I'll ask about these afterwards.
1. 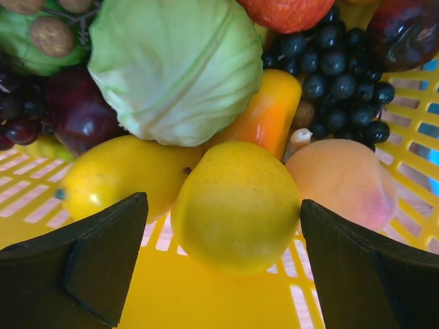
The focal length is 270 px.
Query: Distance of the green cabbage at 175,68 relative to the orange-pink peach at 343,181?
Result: About 11.7 centimeters
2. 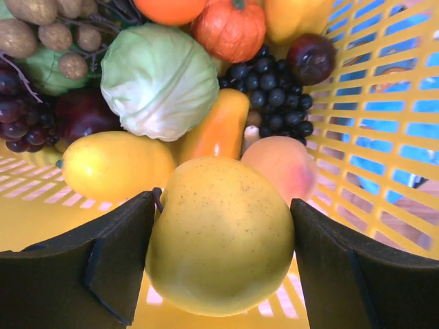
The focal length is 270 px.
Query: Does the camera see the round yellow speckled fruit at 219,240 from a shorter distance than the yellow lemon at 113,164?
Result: Yes
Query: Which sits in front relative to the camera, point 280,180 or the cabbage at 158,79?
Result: The cabbage at 158,79
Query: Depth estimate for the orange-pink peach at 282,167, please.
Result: About 23.7 centimeters
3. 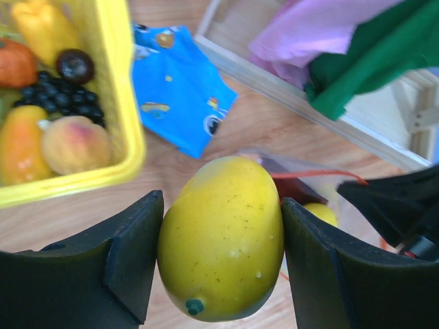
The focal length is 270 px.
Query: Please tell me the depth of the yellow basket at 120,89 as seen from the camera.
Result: About 21.5 centimeters
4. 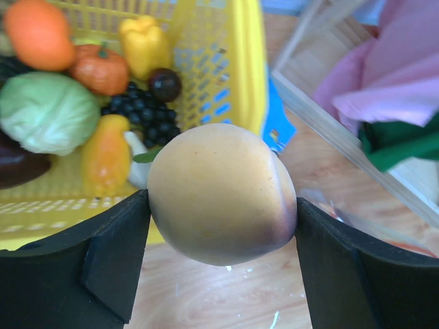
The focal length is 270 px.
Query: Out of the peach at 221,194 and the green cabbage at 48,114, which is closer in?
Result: The peach
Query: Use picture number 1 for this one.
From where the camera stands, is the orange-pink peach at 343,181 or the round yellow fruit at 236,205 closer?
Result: The round yellow fruit
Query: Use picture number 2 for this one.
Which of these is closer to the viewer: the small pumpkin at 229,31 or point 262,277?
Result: Point 262,277
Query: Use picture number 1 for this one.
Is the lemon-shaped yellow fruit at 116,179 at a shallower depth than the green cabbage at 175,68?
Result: No
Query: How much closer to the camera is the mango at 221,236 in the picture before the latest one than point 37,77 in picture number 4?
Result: 18.7 centimeters
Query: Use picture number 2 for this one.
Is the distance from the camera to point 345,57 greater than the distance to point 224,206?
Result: Yes
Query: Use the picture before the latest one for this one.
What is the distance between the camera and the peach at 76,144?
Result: About 31.2 centimeters
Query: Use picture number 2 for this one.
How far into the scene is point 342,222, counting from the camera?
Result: About 23.3 centimeters
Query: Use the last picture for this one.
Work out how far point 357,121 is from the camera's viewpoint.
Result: About 55.0 centimeters
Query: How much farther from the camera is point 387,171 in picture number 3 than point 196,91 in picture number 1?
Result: 47.6 centimeters
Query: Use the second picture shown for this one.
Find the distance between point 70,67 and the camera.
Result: About 21.3 centimeters
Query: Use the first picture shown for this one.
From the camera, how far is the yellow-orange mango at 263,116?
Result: About 19.9 centimeters
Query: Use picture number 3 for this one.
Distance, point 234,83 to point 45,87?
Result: About 31.5 centimeters
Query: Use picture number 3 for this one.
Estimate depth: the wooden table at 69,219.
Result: About 39.9 centimeters
